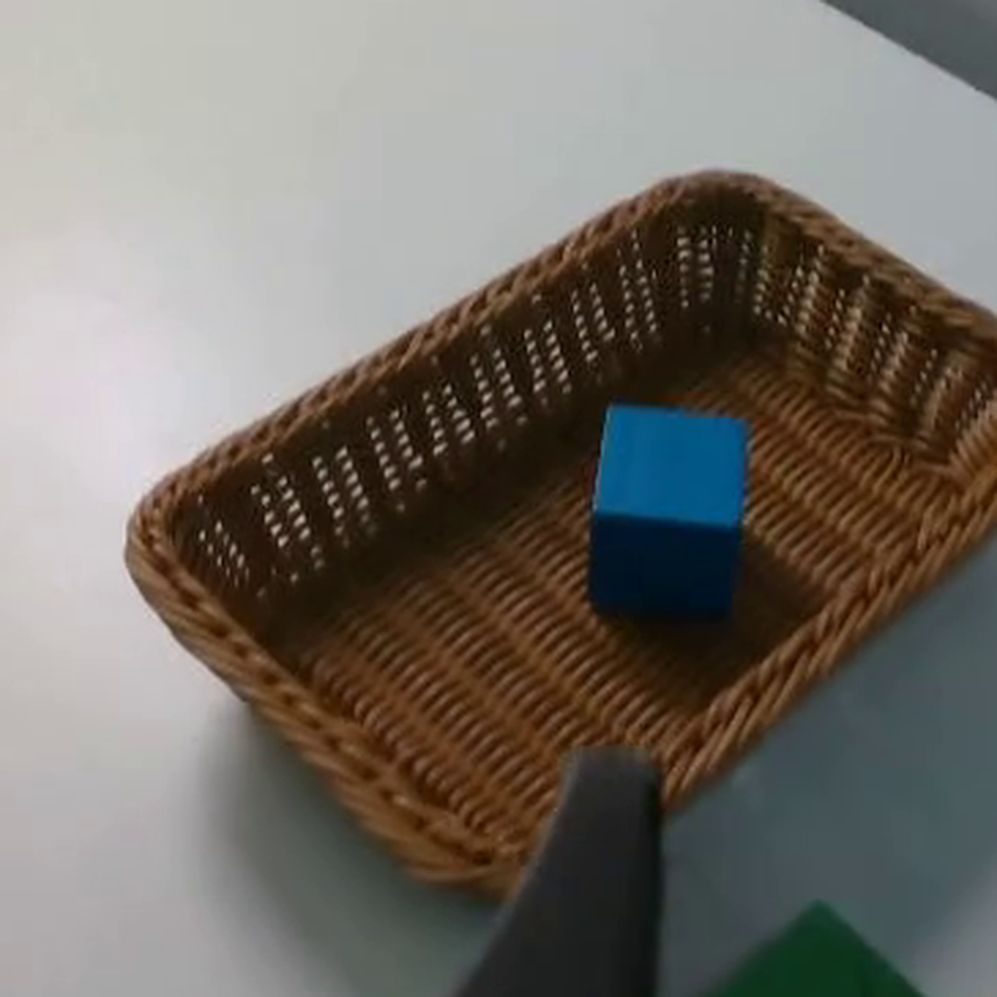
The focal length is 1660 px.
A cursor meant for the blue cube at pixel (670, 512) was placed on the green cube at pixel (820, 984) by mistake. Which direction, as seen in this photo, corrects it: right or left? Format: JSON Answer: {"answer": "left"}
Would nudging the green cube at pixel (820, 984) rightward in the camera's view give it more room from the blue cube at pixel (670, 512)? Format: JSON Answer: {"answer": "yes"}
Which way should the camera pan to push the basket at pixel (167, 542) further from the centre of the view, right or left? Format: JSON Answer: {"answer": "right"}
